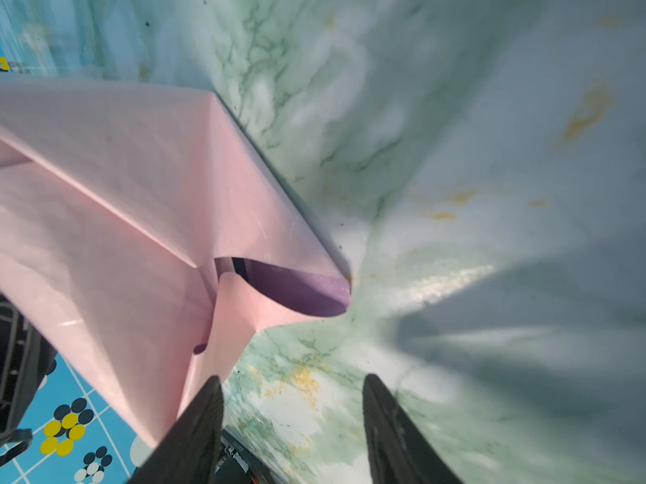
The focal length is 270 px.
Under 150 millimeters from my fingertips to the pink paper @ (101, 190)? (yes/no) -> yes
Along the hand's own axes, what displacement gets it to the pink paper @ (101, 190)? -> left by 59 millimeters, up by 61 millimeters, forward by 21 millimeters
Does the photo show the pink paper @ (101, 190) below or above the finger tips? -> above
